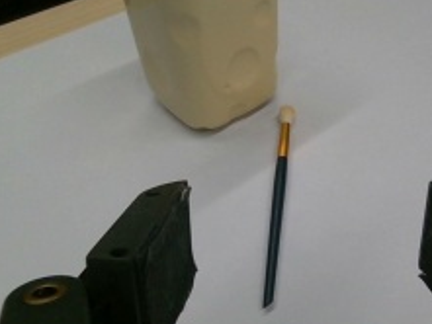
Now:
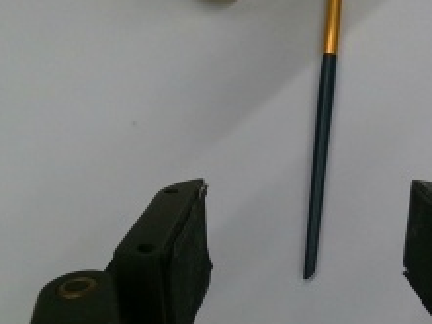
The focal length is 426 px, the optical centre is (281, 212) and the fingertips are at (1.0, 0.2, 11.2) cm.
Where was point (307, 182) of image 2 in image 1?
[266, 239]
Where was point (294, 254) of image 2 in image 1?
[254, 291]
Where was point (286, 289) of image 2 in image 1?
[248, 319]
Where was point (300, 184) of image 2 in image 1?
[260, 240]
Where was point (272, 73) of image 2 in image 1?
[240, 171]
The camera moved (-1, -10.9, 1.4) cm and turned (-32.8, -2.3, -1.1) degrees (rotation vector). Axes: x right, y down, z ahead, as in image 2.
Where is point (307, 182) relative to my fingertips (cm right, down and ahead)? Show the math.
In image 1: (266, 239)
Lens distortion: small
Without the rotation = (266, 239) rotated by (32.8, 2.3, 1.1) degrees = (285, -26)
Parallax in y = -26 - 182 = -208 px
Pixels from centre = -26 - 212 = -238 px
Depth = (focal length * move down - pixels from centre * move ahead) / parallax = (426 * (-10.9) - (-238) * 1.4) / (-208) = (-4643.4 - (-333.2)) / (-208) = -4310.2 / (-208) = 20.7 cm
Right of the camera = (x - centre x) * depth / focal length = (307 - 281) * 20.7 / 426 = 1.3 cm
Down from the camera = (y - centre y) * depth / focal length = (182 - 212) * 20.7 / 426 = -1.5 cm
Offset = (right, down, depth) - fingertips = (1.3, -1.5, 20.7) - (1.0, 0.2, 11.2) = (0.3, -1.7, 9.5) cm
If I closed now, would that point be between the fingertips? no
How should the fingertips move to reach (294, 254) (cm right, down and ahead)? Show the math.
In image 1: (254, 291)
Lens distortion: small
Without the rotation = (254, 291) rotated by (32.8, 2.3, 1.1) degrees = (271, 37)
Parallax in y = 37 - 254 = -217 px
Pixels from centre = 37 - 212 = -175 px
Depth = (focal length * move down - pixels from centre * move ahead) / parallax = (426 * (-10.9) - (-175) * 1.4) / (-217) = (-4643.4 - (-245)) / (-217) = -4398.4 / (-217) = 20.3 cm
Right of the camera = (x - centre x) * depth / focal length = (294 - 281) * 20.3 / 426 = 0.6 cm
Down from the camera = (y - centre y) * depth / focal length = (254 - 212) * 20.3 / 426 = 2.0 cm
Offset = (right, down, depth) - fingertips = (0.6, 2.0, 20.3) - (1.0, 0.2, 11.2) = (-0.4, 1.8, 9.1) cm
If I closed now, would that point be between the fingertips? no
